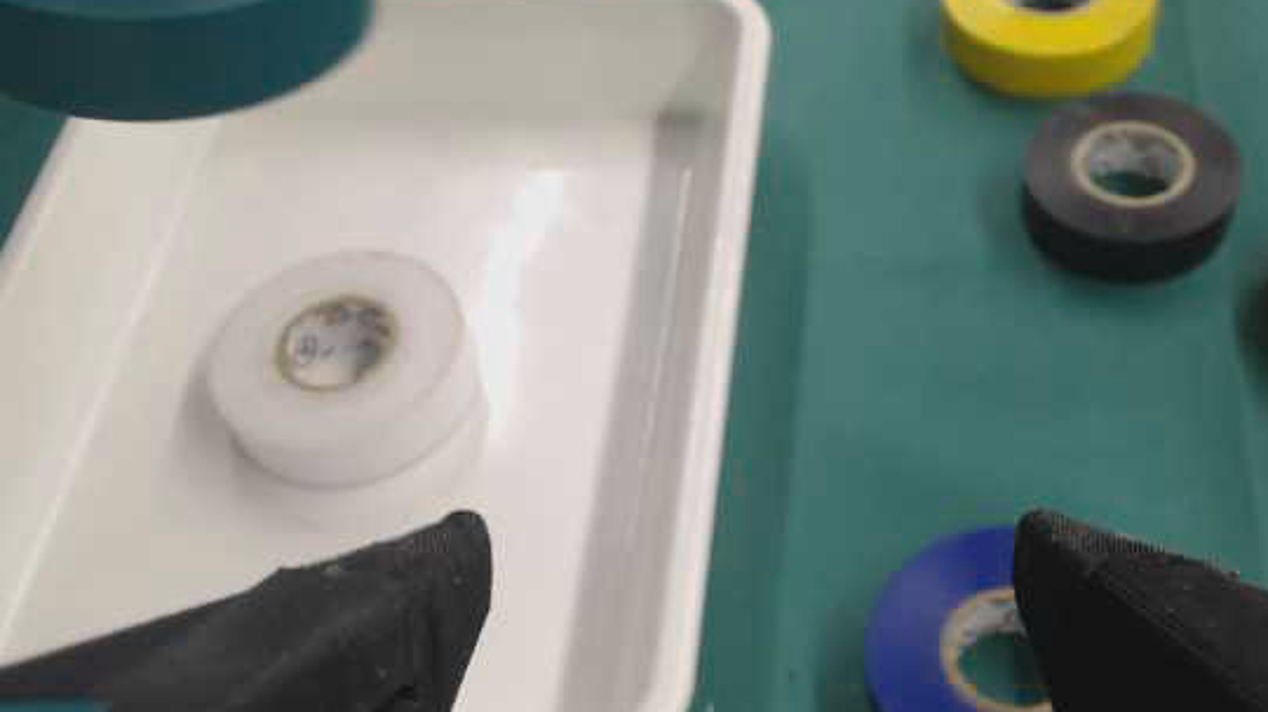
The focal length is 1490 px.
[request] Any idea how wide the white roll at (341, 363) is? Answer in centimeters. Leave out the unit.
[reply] 7.5
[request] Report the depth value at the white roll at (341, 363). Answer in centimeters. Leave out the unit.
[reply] 45.0
